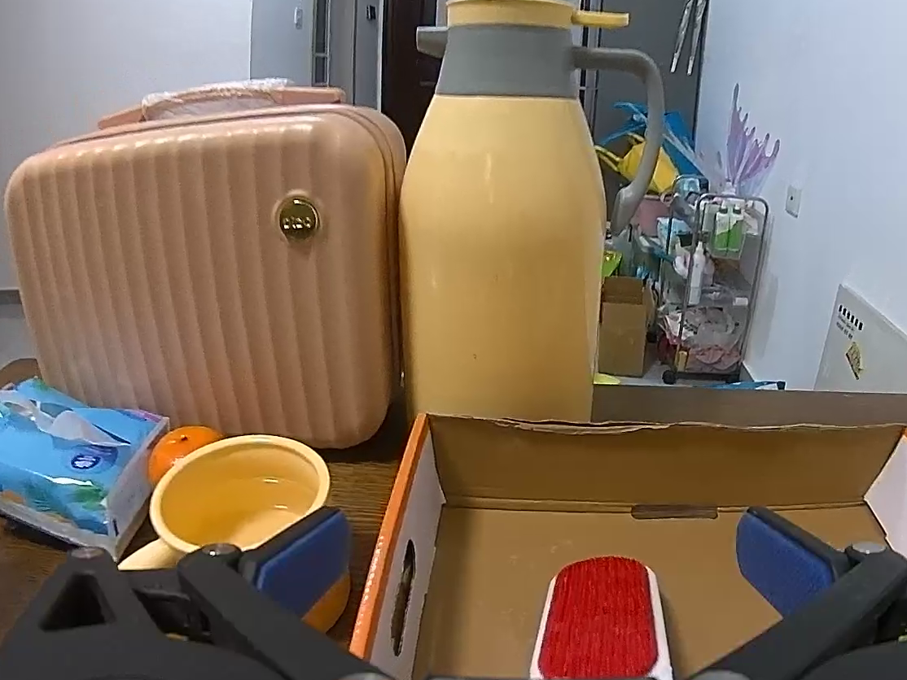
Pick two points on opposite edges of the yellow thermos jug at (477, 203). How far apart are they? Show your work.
Physical size ≈ 13.4 cm
Edges: (400, 195), (609, 217)
Size in pixels = √((609 − 400)² + (217 − 195)²) = 210 px
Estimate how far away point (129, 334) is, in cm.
35.5
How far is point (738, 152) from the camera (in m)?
2.14
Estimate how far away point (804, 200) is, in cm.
163.3
